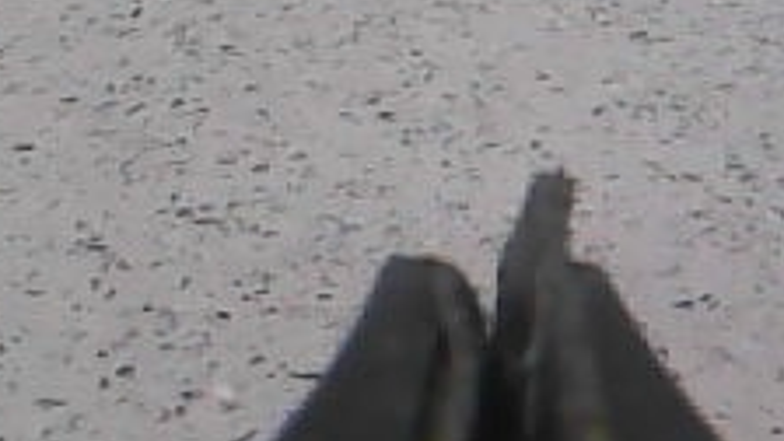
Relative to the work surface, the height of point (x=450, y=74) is 0 millimeters.
